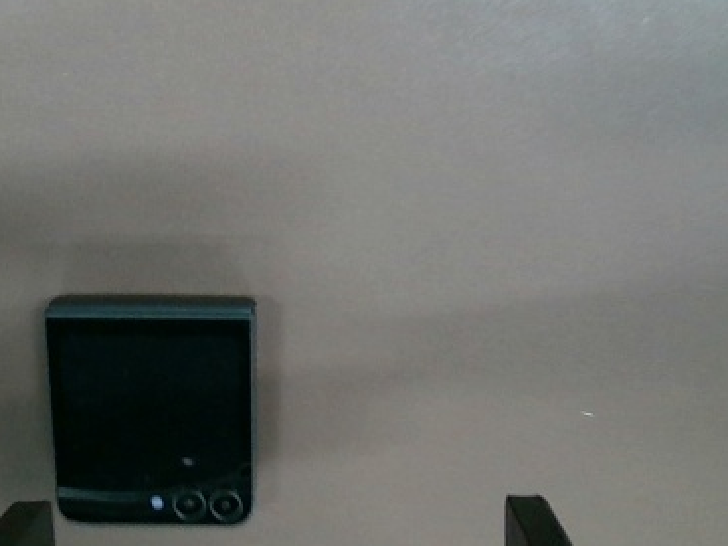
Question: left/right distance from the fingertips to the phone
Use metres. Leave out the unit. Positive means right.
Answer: -0.050

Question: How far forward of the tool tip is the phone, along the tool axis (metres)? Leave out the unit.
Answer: 0.101

